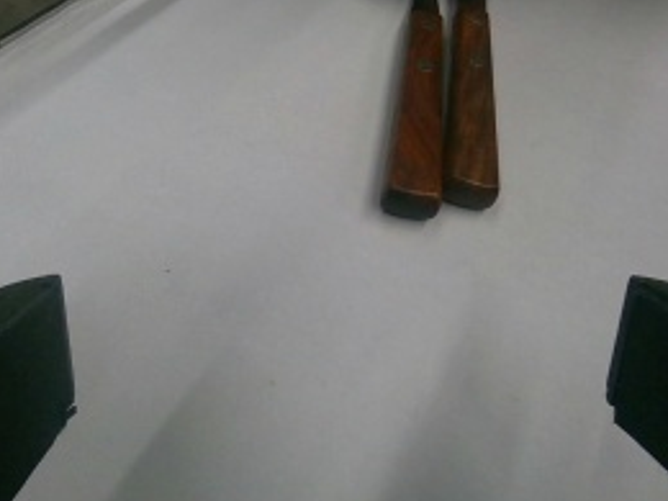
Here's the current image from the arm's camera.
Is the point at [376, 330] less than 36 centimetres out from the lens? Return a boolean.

true

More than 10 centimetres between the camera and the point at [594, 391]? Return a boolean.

true

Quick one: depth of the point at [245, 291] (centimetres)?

14.4 centimetres

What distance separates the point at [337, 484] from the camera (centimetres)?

12.0 centimetres

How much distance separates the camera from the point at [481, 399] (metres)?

0.138 metres

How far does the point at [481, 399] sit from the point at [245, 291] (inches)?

2.5 inches

